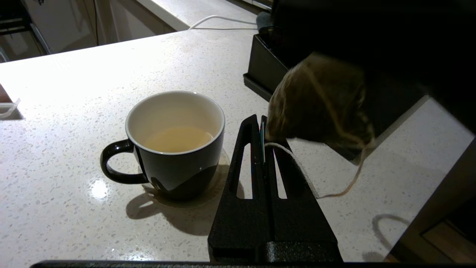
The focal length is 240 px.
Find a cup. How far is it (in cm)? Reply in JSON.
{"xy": [179, 171], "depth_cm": 21.8}
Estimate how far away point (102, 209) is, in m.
0.253
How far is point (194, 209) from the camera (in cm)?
26.7
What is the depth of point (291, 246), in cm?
6.8
